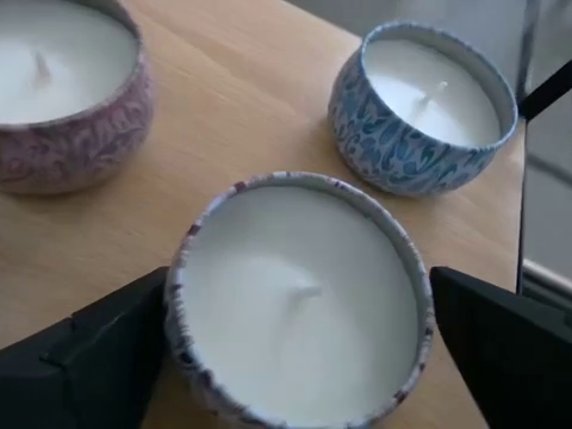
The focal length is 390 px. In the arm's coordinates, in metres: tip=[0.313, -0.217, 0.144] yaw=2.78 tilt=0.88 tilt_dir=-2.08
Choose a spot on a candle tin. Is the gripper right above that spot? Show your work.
Candle tin: pixel (300, 297)
Where the gripper would land: (312, 281)
Gap right in the image ≈ -0.009 m
Gap up in the image ≈ -0.011 m
Image right, in the arm's axes = (cos(yaw), sin(yaw)) = (cos(2.78), sin(2.78)) = (-0.935, 0.354)
Image up, in the arm's axes = (-sin(yaw), cos(yaw)) = (-0.354, -0.935)
Move = gap right × image right + gap up × image up = -0.009 × (-0.935, 0.354) + (-0.011) × (-0.354, -0.935) = (0.012, 0.007) m
Target = tip + move = (0.313, -0.217) + (0.012, 0.007) = (0.325, -0.210) m
Length of the move = √(0.012² + 0.007²) = 0.014 m
Lined up (within 0.02 m)? 0.014 < 0.02, so yes
